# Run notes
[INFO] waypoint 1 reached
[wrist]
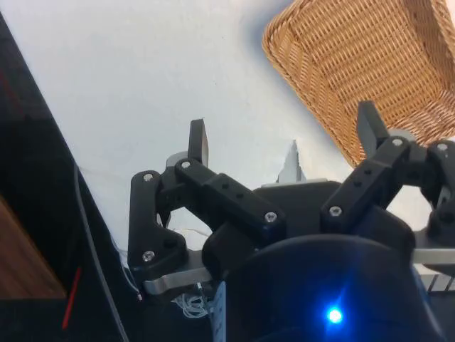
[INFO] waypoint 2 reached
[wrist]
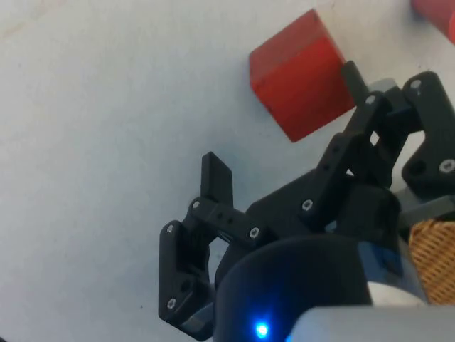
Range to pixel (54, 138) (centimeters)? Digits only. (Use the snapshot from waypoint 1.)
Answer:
155.5
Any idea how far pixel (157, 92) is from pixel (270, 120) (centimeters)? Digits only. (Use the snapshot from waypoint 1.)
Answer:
17.4
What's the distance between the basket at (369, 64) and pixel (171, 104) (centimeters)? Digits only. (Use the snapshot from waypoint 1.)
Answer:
28.4
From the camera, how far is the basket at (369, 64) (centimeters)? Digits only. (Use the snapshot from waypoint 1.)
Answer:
58.0
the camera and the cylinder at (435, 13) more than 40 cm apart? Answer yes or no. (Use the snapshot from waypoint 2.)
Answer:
no
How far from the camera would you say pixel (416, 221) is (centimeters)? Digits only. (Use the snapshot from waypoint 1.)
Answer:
83.8
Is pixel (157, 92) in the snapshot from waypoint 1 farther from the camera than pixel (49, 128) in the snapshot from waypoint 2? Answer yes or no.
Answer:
yes
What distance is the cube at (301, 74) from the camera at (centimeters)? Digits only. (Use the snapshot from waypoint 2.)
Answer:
23.3
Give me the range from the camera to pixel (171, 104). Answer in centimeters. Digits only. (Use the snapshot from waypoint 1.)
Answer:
64.8
